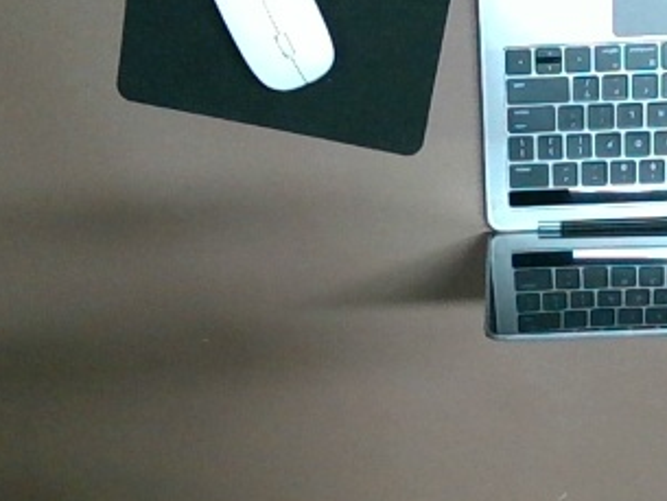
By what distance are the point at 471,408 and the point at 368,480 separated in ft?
0.311

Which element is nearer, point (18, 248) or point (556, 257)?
point (556, 257)

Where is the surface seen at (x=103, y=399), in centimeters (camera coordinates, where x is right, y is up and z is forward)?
(-16.3, -10.7, 64.2)

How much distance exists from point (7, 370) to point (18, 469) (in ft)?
0.257

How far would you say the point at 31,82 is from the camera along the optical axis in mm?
592

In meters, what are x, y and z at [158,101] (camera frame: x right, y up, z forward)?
(-0.114, 0.099, 0.580)

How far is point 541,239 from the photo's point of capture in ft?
1.753

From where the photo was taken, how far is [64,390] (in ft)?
2.119

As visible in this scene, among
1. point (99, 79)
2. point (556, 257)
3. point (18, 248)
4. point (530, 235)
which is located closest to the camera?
point (556, 257)

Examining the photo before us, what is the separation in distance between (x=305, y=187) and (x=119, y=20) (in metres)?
0.161

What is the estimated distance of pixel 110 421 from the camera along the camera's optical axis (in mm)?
646

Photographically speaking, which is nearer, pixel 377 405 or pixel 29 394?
pixel 377 405

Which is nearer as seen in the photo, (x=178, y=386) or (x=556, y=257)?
(x=556, y=257)

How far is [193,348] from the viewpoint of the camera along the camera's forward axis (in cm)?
62.0

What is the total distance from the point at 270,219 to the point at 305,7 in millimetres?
144

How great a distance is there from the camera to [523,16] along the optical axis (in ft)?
1.706

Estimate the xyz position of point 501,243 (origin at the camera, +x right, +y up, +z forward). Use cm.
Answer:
(10.8, 0.4, 53.4)

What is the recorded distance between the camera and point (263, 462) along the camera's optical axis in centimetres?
63.4

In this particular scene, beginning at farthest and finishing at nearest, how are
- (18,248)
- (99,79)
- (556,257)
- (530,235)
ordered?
(18,248)
(99,79)
(530,235)
(556,257)

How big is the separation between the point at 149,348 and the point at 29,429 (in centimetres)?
11.6

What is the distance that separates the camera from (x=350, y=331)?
23.51 inches

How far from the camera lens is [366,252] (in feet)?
1.907

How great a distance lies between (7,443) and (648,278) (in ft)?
1.595
